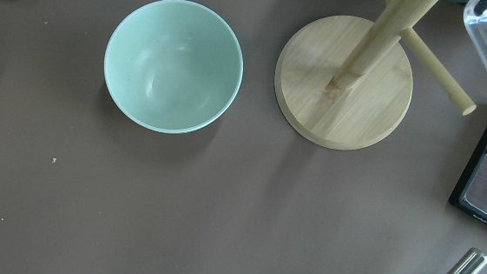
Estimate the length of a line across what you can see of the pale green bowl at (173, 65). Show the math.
True size: about 13.4 cm
Edge pixels: (104, 66), (242, 66)
Size in the image = 242 - 104 = 138 px
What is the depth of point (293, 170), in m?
0.44
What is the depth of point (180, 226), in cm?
42.8
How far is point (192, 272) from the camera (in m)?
0.42
